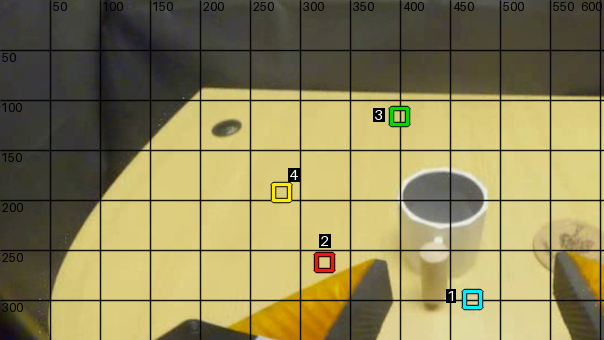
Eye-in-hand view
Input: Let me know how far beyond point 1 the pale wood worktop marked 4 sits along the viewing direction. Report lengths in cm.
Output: Estimated 13.9cm.
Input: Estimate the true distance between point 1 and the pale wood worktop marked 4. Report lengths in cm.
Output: Roughly 22.3cm.
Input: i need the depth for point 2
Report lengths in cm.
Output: About 30.8cm.
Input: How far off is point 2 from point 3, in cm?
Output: Estimated: 28.5cm.
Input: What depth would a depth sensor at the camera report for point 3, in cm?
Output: It's about 49.4cm away.
